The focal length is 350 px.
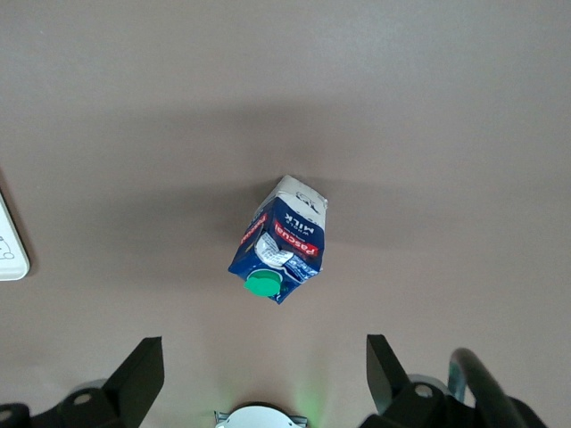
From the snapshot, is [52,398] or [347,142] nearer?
[347,142]

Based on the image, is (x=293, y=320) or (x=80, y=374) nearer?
(x=293, y=320)

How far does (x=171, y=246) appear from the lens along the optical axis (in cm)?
55.8

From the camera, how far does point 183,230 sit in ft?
1.787

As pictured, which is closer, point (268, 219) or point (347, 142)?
point (268, 219)

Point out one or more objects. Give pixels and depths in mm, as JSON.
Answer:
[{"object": "tray", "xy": [10, 249], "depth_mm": 579}, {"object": "milk", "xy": [281, 243], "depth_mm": 326}]

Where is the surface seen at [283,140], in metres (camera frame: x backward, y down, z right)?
(-0.478, -0.104, -0.006)

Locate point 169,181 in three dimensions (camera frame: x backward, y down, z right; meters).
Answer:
(-0.515, -0.051, -0.177)

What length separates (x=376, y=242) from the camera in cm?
52.6

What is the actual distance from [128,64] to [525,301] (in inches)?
27.02

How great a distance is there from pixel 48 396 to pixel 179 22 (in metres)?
0.785

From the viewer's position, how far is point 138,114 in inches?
18.90

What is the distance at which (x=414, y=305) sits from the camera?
1.847 feet

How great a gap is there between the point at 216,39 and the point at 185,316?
0.450 metres

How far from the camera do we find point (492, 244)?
510 millimetres

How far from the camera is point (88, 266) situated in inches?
23.08

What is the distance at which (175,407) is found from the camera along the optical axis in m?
0.705

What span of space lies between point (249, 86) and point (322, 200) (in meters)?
0.182
